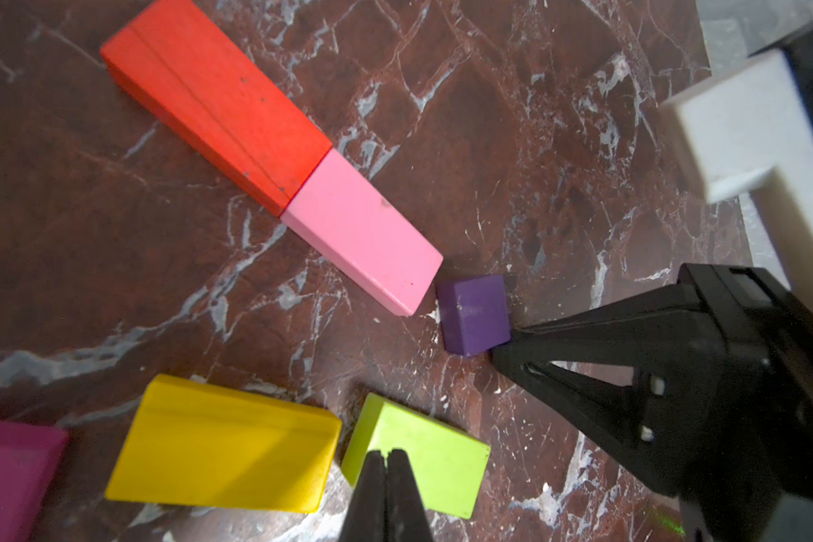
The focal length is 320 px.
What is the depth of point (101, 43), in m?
0.096
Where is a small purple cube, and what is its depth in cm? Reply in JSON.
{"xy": [474, 315], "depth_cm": 14.2}
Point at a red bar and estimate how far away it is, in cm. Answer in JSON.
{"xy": [214, 99], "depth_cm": 9.7}
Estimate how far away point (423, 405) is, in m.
0.146
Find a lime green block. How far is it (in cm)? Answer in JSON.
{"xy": [431, 461], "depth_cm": 12.9}
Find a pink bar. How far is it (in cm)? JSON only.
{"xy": [363, 233], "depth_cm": 11.8}
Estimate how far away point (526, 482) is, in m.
0.175
